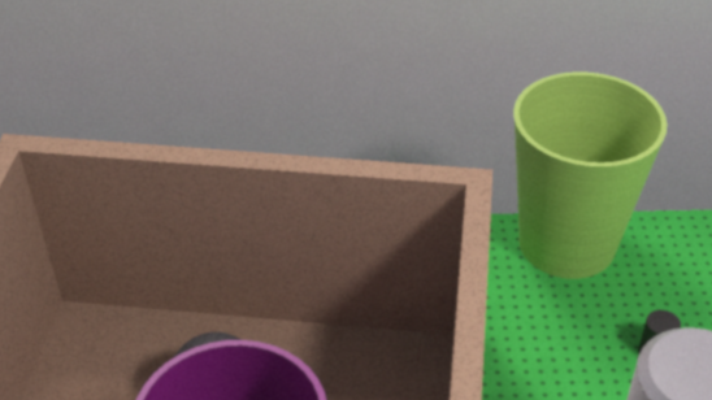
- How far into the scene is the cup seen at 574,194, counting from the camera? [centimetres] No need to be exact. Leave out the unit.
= 61
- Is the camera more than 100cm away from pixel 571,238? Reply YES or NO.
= NO
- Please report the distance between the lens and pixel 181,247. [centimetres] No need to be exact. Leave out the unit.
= 61
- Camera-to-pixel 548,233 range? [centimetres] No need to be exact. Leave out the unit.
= 65
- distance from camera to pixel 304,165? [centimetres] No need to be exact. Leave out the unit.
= 57
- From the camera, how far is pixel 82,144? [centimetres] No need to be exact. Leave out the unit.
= 58
